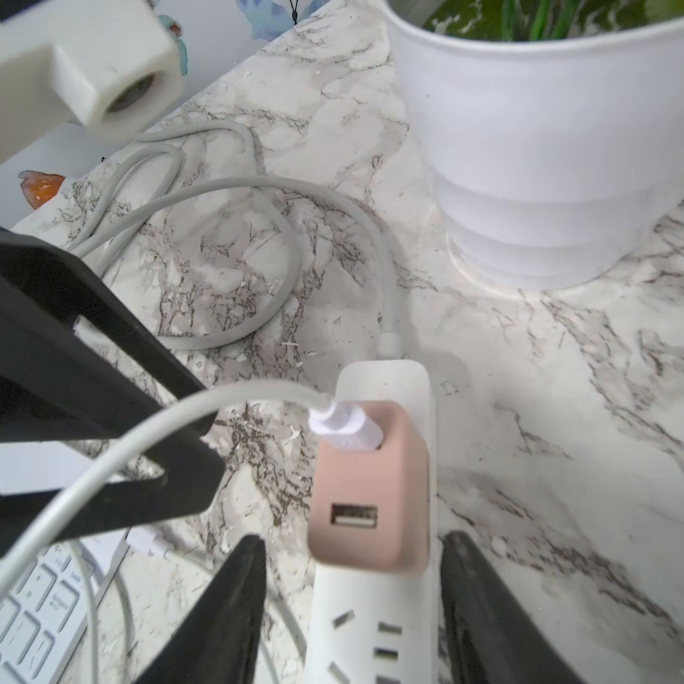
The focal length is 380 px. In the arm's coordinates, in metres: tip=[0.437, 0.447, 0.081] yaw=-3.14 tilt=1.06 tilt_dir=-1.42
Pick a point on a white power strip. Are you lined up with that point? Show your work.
White power strip: pixel (379, 622)
Going straight down, the gripper lands at: (345, 558)
Offset right in the picture ≈ 0.000 m
Offset up in the picture ≈ -0.013 m
Picture right, in the arm's axes = (cos(yaw), sin(yaw)) = (cos(-3.14), sin(-3.14)) = (-1.000, -0.002)
Picture up, in the arm's axes = (-sin(yaw), cos(yaw)) = (0.002, -1.000)
Move = offset right * picture right + offset up * picture up = 0.000 * (-1.000, -0.002) + (-0.013) * (0.002, -1.000) = (0.000, 0.013) m
New position = tip + move = (0.437, 0.447) + (0.000, 0.013) = (0.437, 0.460) m
Distance to move = sqrt(0.000^2 + 0.013^2) = 0.013 m
Lined up (within 0.02 m)? 0.013 < 0.02, so yes
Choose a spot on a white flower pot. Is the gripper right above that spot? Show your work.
White flower pot: pixel (562, 148)
Going straight down, the gripper lands at: (345, 558)
Offset right in the picture ≈ 0.070 m
Offset up in the picture ≈ 0.094 m
Picture right, in the arm's axes = (cos(yaw), sin(yaw)) = (cos(-3.14), sin(-3.14)) = (-1.000, -0.002)
Picture up, in the arm's axes = (-sin(yaw), cos(yaw)) = (0.002, -1.000)
Move = offset right * picture right + offset up * picture up = 0.070 * (-1.000, -0.002) + 0.094 * (0.002, -1.000) = (-0.070, -0.094) m
New position = tip + move = (0.437, 0.447) + (-0.070, -0.094) = (0.367, 0.353) m
Distance to move = sqrt((-0.070)^2 + (-0.094)^2) = 0.117 m
Lined up (within 0.02 m)? 0.117 >= 0.02, so no
